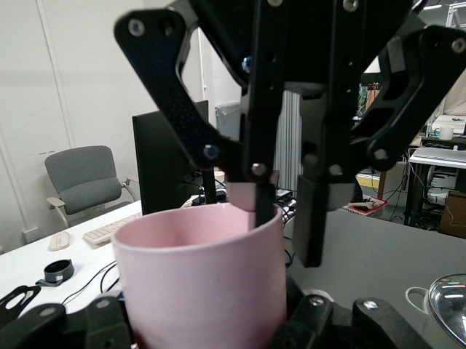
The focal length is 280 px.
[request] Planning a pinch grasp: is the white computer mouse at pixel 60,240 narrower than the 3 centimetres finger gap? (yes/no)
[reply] no
